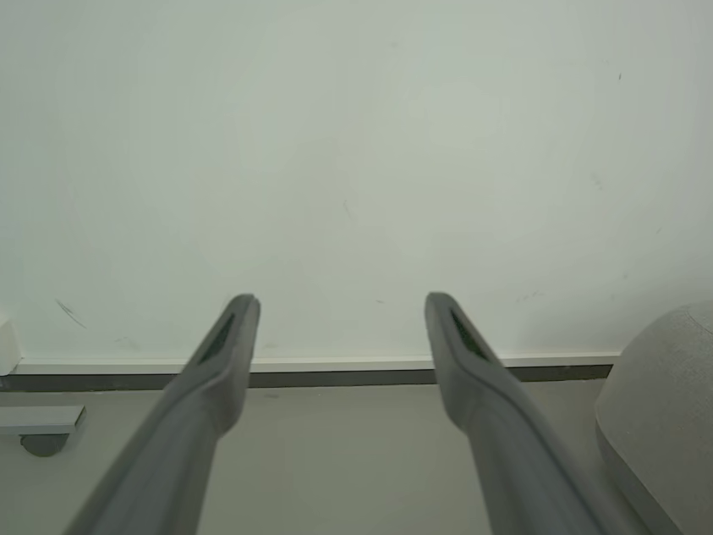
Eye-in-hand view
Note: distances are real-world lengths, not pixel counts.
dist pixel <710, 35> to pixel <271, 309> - 80.8 centimeters
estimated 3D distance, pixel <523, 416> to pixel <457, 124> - 62.0 centimeters
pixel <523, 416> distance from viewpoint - 7.2 centimeters
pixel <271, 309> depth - 72.2 centimeters
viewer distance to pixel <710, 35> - 62.4 centimeters
